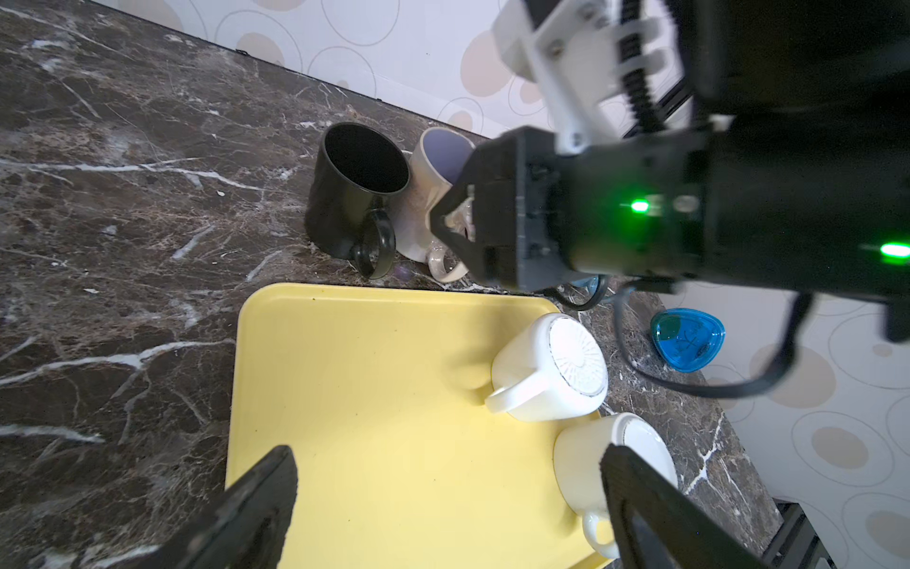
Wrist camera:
Q1. Is it the pearly white mug at (443, 149) or the yellow tray that's farther from the camera?
A1. pearly white mug

Q2. From this photo, how wide is the black mug at (361, 172) (meters)? Leave out the unit.
A2. 0.070

